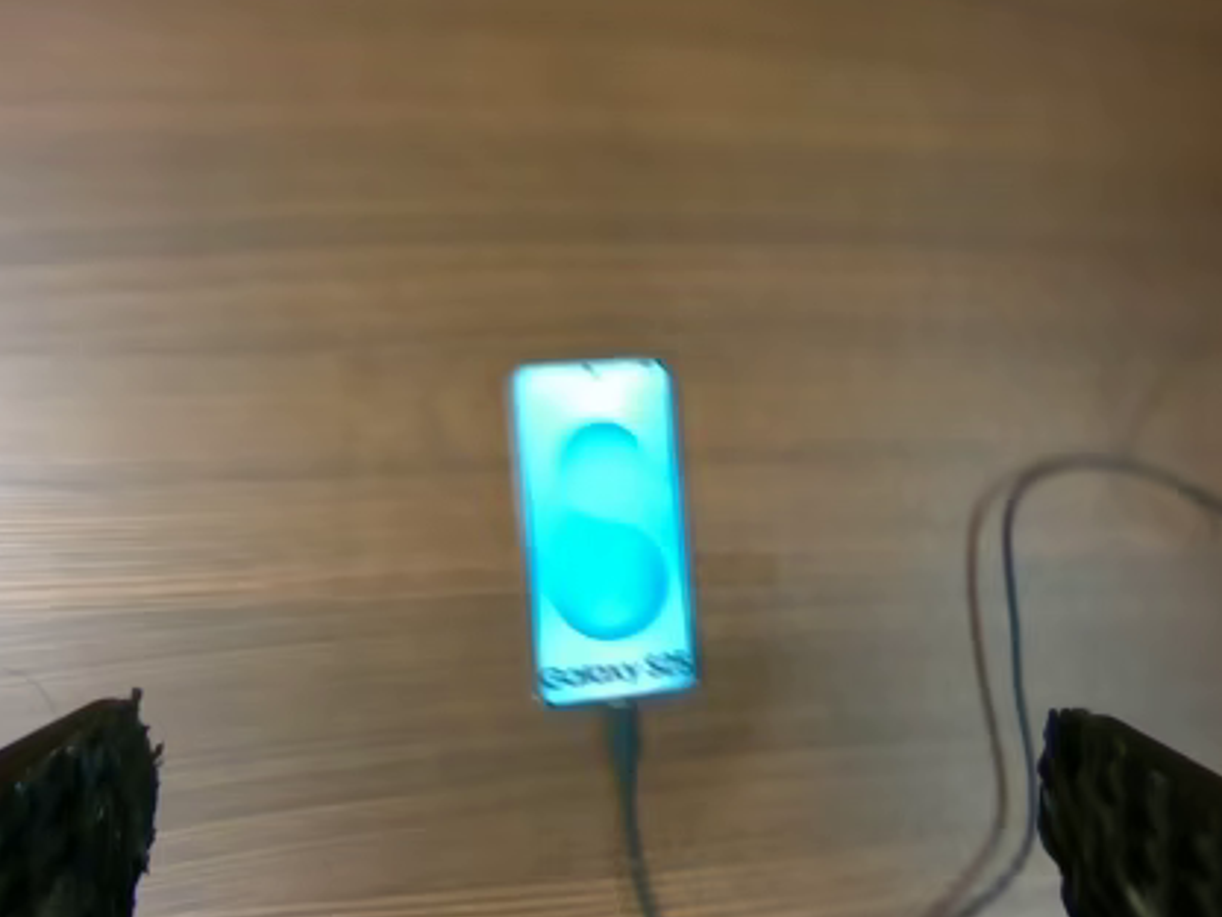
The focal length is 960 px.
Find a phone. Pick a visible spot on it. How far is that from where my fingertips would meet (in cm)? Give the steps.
Where the fingertips would meet: at (606, 757), depth ≈ 9.5 cm
Phone: at (591, 407), depth ≈ 41.7 cm
Forward = object depth - fingertip depth = 41.7 - 9.5 = 32.2 cm
Right of the fingertips ≈ -1.0 cm
Down from the fingertips ≈ -3.9 cm
Distance = sqrt(forward^2 + right^2 + down^2) = sqrt(32.2^2 + (-1.0)^2 + (-3.9)^2) = 32.5 cm
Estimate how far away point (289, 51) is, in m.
0.412
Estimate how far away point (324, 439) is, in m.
0.399
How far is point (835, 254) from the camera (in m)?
0.460
